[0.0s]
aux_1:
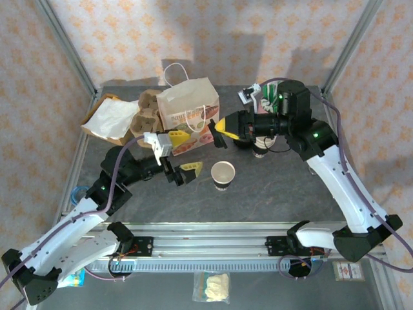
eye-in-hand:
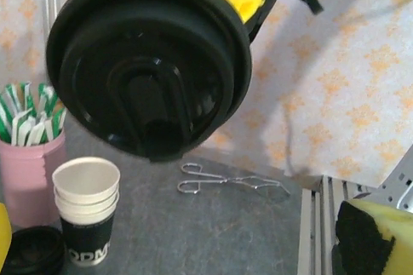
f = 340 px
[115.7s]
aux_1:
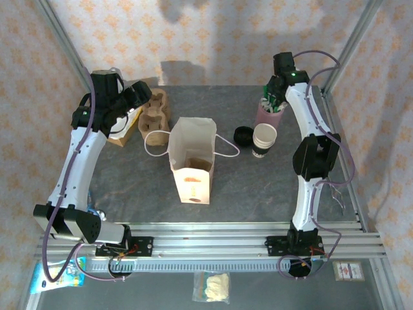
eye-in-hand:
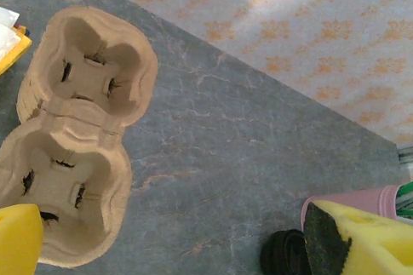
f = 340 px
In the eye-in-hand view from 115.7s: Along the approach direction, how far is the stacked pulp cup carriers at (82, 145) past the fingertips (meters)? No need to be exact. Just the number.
0.16

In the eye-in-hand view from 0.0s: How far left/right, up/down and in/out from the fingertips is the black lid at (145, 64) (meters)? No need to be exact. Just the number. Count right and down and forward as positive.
(-0.01, -0.03, +0.05)

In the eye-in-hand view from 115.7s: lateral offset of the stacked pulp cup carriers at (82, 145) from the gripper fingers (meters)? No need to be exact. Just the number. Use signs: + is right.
-0.07

